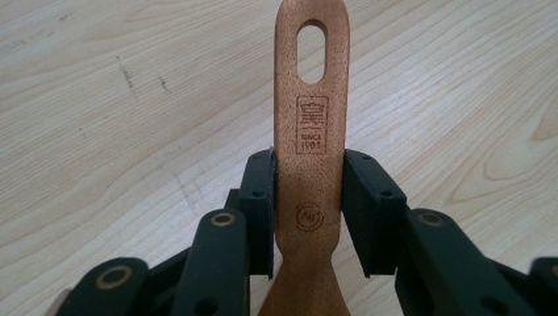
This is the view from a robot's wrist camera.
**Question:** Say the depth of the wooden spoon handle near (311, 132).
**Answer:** 9.1 cm

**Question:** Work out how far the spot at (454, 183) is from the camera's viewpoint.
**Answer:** 17.7 cm

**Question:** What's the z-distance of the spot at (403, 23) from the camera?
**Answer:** 20.7 cm

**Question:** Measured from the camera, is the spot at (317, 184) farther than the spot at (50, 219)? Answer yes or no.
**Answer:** No

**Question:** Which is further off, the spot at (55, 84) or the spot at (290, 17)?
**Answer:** The spot at (55, 84)

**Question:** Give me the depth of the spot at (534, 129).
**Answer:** 18.4 cm

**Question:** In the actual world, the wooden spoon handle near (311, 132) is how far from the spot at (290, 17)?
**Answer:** 3.6 cm

